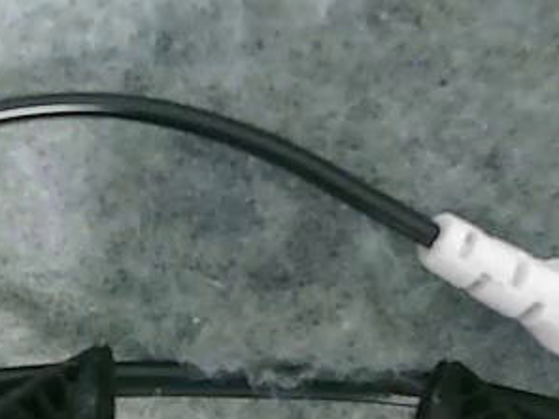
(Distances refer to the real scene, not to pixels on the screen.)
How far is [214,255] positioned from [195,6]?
3.5 cm

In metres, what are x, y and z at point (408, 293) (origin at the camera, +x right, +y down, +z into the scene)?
(0.019, 0.012, 0.127)

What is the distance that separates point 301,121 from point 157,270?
0.097 feet

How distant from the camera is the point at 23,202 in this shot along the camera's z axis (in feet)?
0.38

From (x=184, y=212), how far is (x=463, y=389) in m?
0.04

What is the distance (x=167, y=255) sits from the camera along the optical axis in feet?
0.40

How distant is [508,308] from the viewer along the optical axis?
116 millimetres

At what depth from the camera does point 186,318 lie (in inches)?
4.91

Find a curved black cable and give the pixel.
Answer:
(80,106)

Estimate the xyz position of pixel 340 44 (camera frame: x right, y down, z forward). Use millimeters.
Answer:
(8, -22, 115)

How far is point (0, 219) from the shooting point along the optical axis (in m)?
0.12

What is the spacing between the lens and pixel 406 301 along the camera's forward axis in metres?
0.13

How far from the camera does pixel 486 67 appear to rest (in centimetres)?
11.8

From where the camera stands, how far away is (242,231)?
0.398 feet

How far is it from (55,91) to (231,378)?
0.05 meters
